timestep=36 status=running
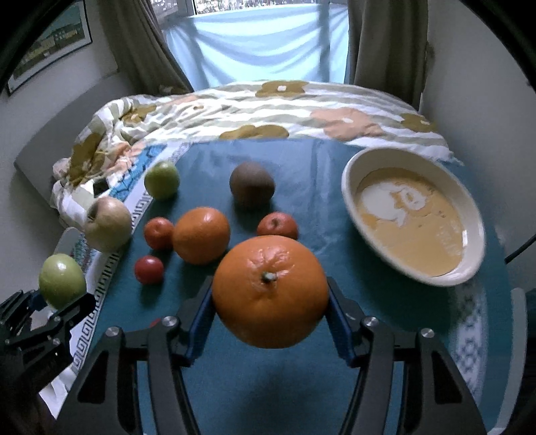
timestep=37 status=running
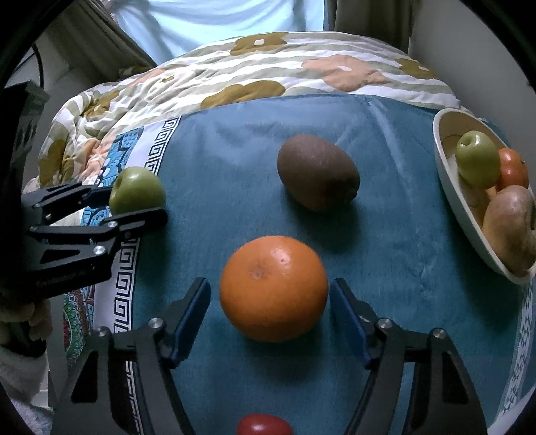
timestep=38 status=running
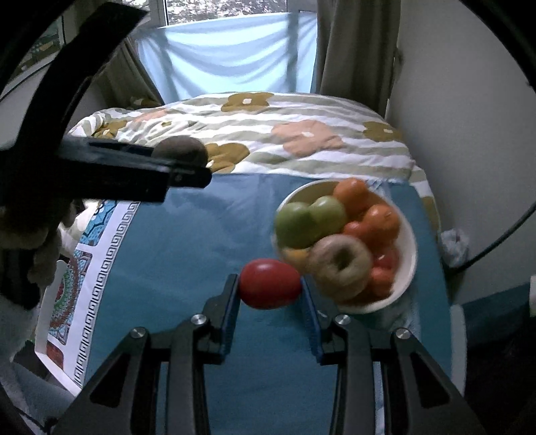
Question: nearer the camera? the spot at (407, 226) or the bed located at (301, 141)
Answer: The spot at (407, 226)

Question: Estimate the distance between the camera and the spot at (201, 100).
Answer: 100.3 centimetres

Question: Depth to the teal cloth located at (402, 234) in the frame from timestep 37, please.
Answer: 12.7 centimetres

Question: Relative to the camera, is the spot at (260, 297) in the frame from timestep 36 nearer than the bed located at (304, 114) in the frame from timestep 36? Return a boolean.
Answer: True

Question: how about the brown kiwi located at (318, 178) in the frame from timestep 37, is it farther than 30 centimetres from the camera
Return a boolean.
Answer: False

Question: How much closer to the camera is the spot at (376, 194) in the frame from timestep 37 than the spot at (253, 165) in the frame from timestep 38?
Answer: 51.5 centimetres

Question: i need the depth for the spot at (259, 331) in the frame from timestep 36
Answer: 8.0 centimetres

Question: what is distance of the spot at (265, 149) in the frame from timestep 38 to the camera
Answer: 70.7 centimetres

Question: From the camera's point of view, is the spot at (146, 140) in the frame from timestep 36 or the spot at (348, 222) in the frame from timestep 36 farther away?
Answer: The spot at (146, 140) in the frame from timestep 36

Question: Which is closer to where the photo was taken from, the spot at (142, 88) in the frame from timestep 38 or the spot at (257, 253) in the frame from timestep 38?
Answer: The spot at (257, 253) in the frame from timestep 38

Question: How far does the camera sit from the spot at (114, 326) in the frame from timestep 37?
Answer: 13.2 centimetres

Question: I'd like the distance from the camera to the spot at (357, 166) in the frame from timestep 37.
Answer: 15.3 centimetres

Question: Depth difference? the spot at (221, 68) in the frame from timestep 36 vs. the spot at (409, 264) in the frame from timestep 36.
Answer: 97.8 centimetres

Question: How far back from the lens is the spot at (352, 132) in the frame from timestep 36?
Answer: 63.2 centimetres

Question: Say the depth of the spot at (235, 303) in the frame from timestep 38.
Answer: 9.5 centimetres

